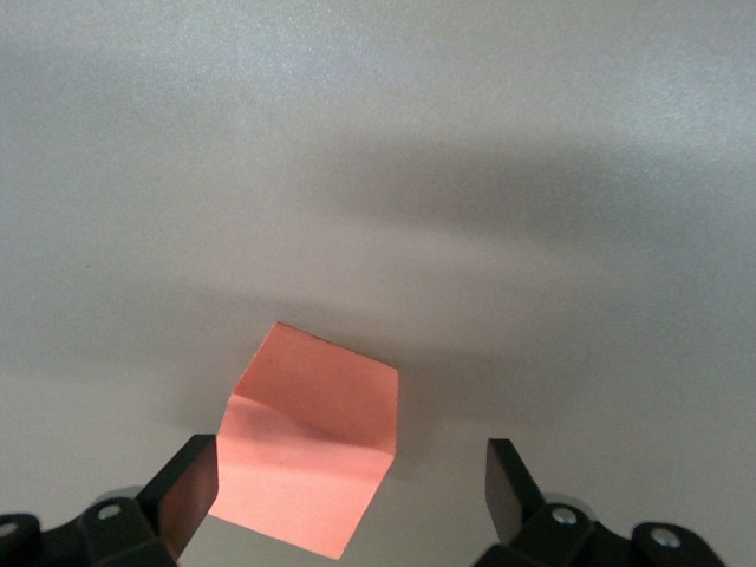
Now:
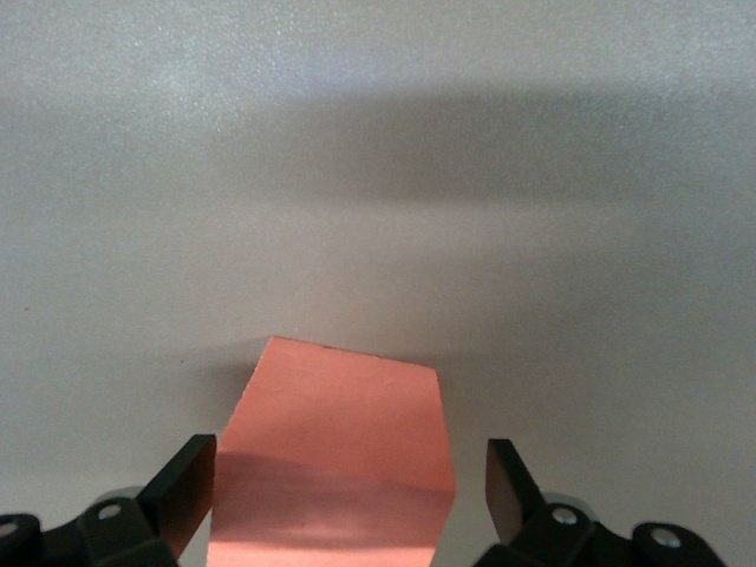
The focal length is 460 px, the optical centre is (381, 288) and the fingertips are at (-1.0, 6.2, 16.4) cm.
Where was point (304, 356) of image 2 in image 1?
[299, 341]
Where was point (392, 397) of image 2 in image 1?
[362, 382]
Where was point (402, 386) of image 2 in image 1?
[369, 377]
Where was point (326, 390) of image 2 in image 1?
[313, 369]
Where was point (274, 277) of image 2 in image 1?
[287, 272]
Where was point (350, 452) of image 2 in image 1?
[323, 415]
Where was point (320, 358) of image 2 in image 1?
[311, 345]
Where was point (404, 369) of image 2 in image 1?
[373, 365]
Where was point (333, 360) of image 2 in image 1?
[321, 348]
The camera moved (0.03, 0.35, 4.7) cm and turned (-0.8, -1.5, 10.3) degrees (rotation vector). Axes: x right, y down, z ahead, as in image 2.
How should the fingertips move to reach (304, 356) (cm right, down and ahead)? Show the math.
Match in image 1: (299, 341)
Lens distortion: small
Without the rotation = (299, 341) rotated by (0.8, 1.5, -10.3) degrees = (322, 347)
Disparity in x = 322 − 304 = 18 px
Pixels from centre = 322 − 381 = -59 px
Depth = (focal length × move right − pixels from centre × move ahead) ÷ disparity = (460 × 0.03 − (-59) × 4.7) ÷ 18 = (13.8 − (-277.3)) ÷ 18 = 291.1 ÷ 18 = 16.2 cm
Right of the camera = (x − centre x) × depth ÷ focal length = (304 − 381) × 16.2 ÷ 460 = -2.7 cm
Down from the camera = (y − centre y) × depth ÷ focal length = (356 − 288) × 16.2 ÷ 460 = 2.4 cm
From the fingertips = (right, down, depth) − fingertips = (-2.7, 2.4, 16.2) − (-1.0, 6.2, 16.4) = (-1.7, -3.8, -0.2) cm
Between the fingers? no
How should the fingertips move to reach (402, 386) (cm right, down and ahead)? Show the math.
Match in image 1: (369, 377)
Lens distortion: small, but the point shifts too little to triangulate reliably
Estimated depth ≈ 15.3 cm
Right of the camera = (x − centre x) × depth ÷ focal length = (402 − 381) × 15.3 ÷ 460 = 0.7 cm
Down from the camera = (y − centre y) × depth ÷ focal length = (386 − 288) × 15.3 ÷ 460 = 3.3 cm
From the fingertips = (right, down, depth) − fingertips = (0.7, 3.3, 15.3) − (-1.0, 6.2, 16.4) = (1.7, -2.9, -1.1) cm
Between the fingers? no
